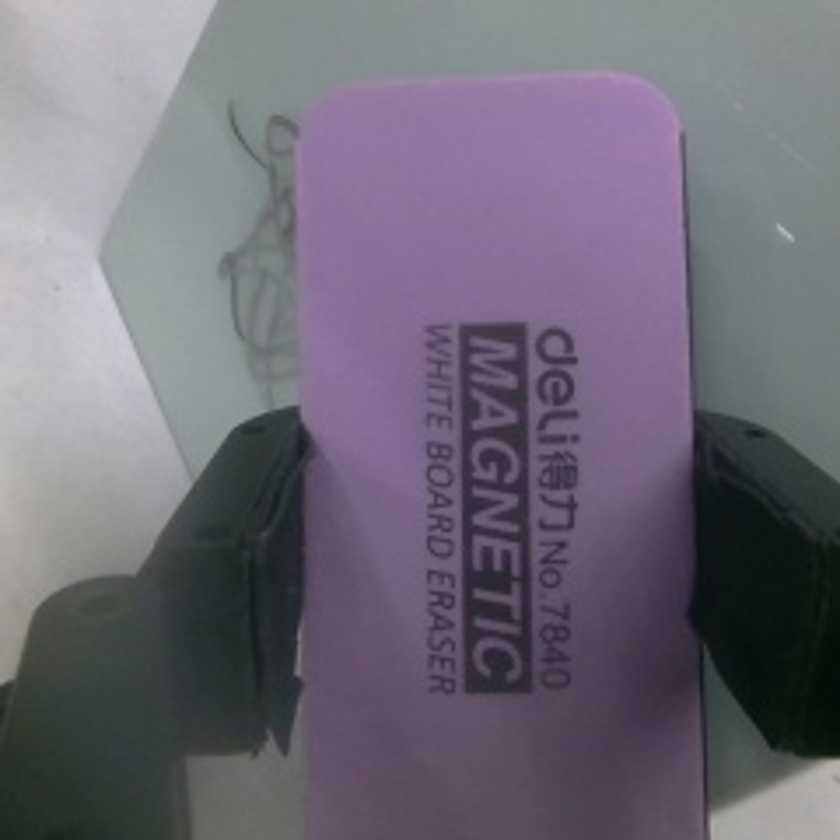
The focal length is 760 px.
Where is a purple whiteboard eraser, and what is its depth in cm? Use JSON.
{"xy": [502, 649], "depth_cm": 8.3}
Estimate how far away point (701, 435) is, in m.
0.085
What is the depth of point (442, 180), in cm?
8.6
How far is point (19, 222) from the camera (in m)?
0.246
